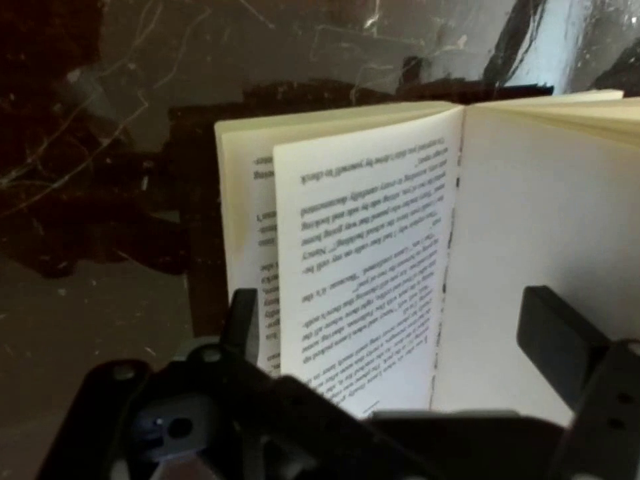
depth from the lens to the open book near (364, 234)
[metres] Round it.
0.19 meters
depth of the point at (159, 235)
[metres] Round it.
0.16 meters
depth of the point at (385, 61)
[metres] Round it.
0.19 meters
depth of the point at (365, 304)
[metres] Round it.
0.20 meters
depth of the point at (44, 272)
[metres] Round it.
0.15 meters
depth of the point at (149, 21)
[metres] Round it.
0.14 meters
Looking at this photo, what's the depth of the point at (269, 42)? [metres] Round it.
0.16 meters
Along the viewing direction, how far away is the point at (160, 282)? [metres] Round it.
0.17 meters
